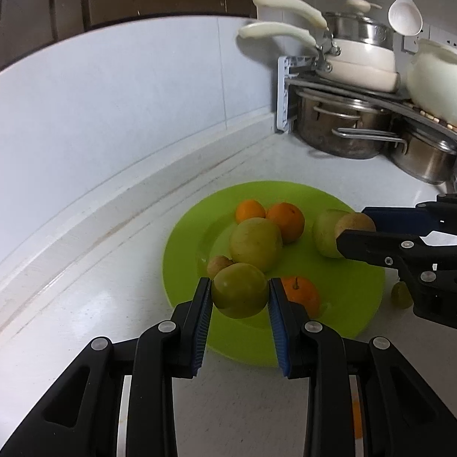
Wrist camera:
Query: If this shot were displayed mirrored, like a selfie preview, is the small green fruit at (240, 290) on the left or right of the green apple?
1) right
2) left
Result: 1) right
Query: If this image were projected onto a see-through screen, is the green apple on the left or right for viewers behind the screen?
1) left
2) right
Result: 1) left
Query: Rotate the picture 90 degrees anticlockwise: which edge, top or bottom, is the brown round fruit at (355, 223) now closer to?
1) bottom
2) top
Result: 2) top
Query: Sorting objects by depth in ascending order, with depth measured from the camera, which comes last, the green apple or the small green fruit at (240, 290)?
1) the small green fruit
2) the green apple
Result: 2) the green apple
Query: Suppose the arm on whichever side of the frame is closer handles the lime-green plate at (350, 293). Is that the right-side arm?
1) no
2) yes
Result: 2) yes
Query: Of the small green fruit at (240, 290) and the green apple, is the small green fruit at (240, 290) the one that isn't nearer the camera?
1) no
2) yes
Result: 1) no
